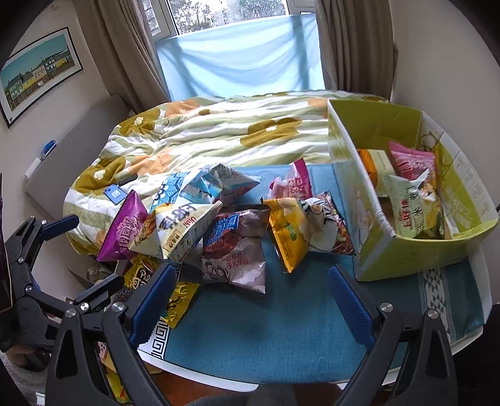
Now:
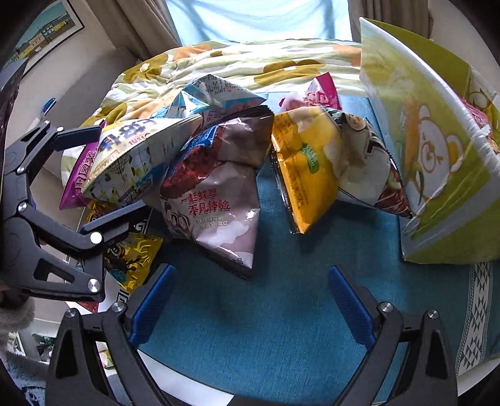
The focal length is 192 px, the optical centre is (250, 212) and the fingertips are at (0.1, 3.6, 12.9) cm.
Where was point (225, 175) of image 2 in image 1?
[245, 244]
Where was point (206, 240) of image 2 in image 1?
[238, 281]
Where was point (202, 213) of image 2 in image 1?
[234, 266]
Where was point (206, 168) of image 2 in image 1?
[234, 241]
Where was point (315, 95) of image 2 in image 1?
[294, 181]
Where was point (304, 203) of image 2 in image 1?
[290, 256]
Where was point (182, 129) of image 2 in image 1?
[212, 213]
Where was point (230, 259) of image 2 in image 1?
[252, 290]
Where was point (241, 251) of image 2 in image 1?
[258, 285]
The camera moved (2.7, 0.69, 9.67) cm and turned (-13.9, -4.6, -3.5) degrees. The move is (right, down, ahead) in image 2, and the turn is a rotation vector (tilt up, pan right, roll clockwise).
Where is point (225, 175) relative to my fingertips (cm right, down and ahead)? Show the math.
Match in image 1: (245, 244)
Lens distortion: small
Without the rotation = (245, 244) rotated by (13.9, 4.6, 3.5) degrees = (260, 197)
Disparity in x = 260 − 225 = 35 px
Pixels from centre = 260 − 250 = 10 px
Depth = (focal length × move right − pixels from centre × move ahead) / disparity = (192 × 2.7 − 10 × 9.67) / 35 = (518.4 − 96.7) / 35 = 421.7 / 35 = 12.0 cm
Right of the camera = (x − centre x) × depth / focal length = (225 − 250) × 12.0 / 192 = -1.6 cm
Down from the camera = (y − centre y) × depth / focal length = (175 − 212) × 12.0 / 192 = -2.3 cm
From the fingertips = (right, down, depth) − fingertips = (-1.6, -2.3, 12.0) − (0.1, 3.6, 12.9) = (-1.7, -5.9, -0.9) cm
If I closed now, would that point be between the fingertips? no
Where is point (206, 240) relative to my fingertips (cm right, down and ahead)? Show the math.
Match in image 1: (238, 281)
Lens distortion: small
Without the rotation = (238, 281) rotated by (13.9, 4.6, 3.5) degrees = (251, 231)
Disparity in x = 251 − 206 = 45 px
Pixels from centre = 251 − 250 = 1 px
Depth = (focal length × move right − pixels from centre × move ahead) / disparity = (192 × 2.7 − 1 × 9.67) / 45 = (518.4 − 9.67) / 45 = 508.73 / 45 = 11.3 cm
Right of the camera = (x − centre x) × depth / focal length = (206 − 250) × 11.3 / 192 = -2.6 cm
Down from the camera = (y − centre y) × depth / focal length = (240 − 212) × 11.3 / 192 = 1.6 cm
From the fingertips = (right, down, depth) − fingertips = (-2.6, 1.6, 11.3) − (0.1, 3.6, 12.9) = (-2.7, -2.0, -1.6) cm
If I closed now, would that point be between the fingertips? no
